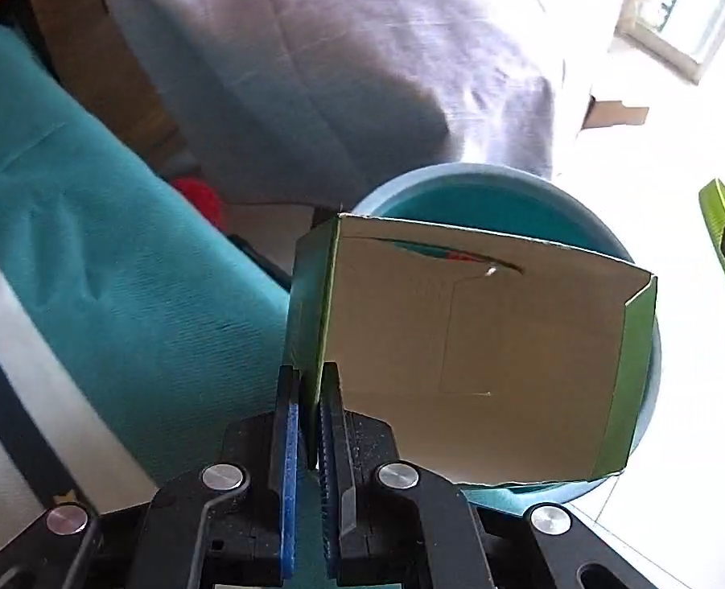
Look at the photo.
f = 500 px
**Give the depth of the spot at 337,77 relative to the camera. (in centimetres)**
I'd estimate 34.9 centimetres.

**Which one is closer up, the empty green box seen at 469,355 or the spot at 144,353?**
The empty green box seen at 469,355 is closer to the camera.

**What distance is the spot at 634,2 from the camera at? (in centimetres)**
Depth: 110.4 centimetres.

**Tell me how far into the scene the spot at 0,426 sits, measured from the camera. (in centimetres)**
Looks like 17.1 centimetres.

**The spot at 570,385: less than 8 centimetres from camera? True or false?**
False

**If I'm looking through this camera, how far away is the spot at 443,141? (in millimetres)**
Its depth is about 342 millimetres.

